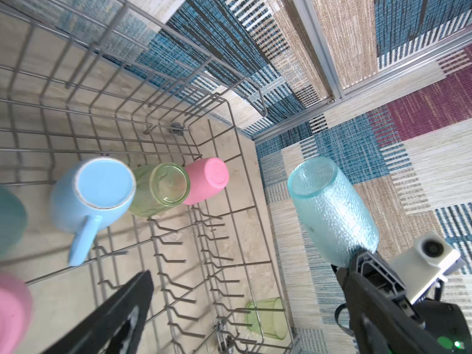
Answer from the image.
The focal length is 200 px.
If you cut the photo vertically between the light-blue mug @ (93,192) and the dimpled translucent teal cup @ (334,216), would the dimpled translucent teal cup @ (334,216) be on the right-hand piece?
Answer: Yes
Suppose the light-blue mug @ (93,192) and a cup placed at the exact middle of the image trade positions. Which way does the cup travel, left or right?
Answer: Left
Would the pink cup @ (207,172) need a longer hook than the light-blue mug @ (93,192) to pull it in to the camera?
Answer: Yes
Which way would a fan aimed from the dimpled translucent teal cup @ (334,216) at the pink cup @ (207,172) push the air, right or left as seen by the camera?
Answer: Left
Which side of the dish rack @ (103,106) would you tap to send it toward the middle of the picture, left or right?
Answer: Left
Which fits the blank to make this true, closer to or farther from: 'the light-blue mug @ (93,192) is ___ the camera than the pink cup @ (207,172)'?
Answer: Closer to
